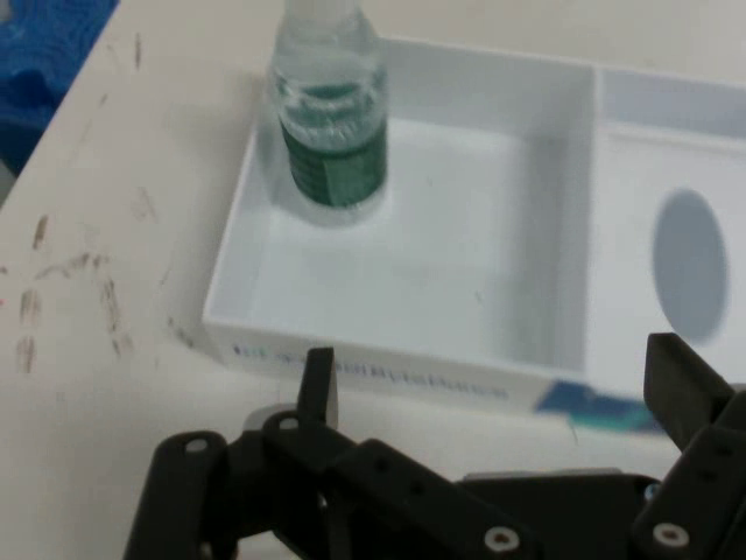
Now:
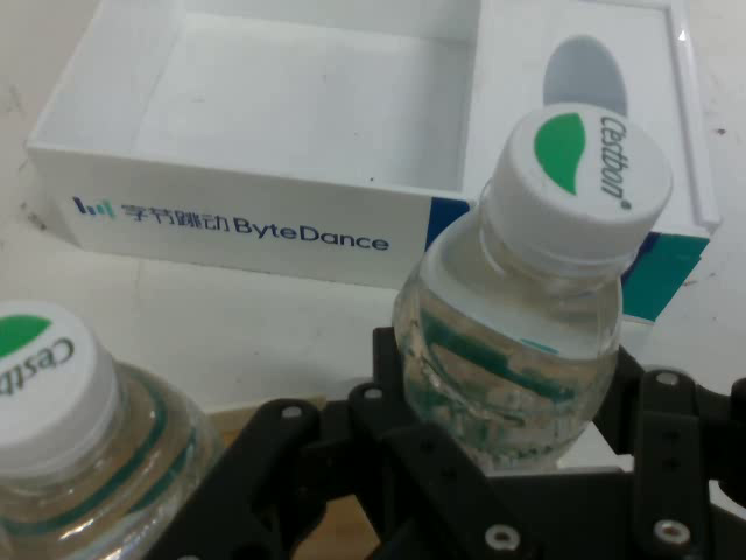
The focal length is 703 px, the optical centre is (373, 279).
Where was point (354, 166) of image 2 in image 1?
[462, 283]
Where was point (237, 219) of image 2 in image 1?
[374, 369]
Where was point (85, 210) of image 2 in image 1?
[241, 352]
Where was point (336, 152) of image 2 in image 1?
[444, 267]
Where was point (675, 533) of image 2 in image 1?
on the gripper
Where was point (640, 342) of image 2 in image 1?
hidden
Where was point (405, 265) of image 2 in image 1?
[518, 404]
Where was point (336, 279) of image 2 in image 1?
[452, 403]
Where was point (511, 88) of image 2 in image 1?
[622, 253]
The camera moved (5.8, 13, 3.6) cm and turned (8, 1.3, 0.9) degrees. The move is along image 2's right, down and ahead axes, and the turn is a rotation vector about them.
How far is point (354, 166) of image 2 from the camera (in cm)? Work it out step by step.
Same point in image 1: (462, 283)
Lens distortion: small
Corrected for the turn = (462, 283) rotated by (-8, -1.3, -0.9) degrees = (447, 380)
Shift in y = 380 - 166 = 214 px
Pixels from centre = 380 - 279 = 101 px
Depth = (focal length * move down - pixels from centre * move ahead) / shift = (703 * 13 - 101 * 3.6) / 214 = (9139 - 363.6) / 214 = 8775.4 / 214 = 41.0 cm
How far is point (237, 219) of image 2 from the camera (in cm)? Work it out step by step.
Same point in image 1: (374, 369)
Lens distortion: small
Corrected for the turn = (374, 369) rotated by (-8, -1.3, -0.9) degrees = (360, 471)
Shift in y = 471 - 219 = 252 px
Pixels from centre = 471 - 279 = 192 px
Depth = (focal length * move down - pixels from centre * move ahead) / shift = (703 * 13 - 192 * 3.6) / 252 = (9139 - 691.2) / 252 = 8447.8 / 252 = 33.5 cm
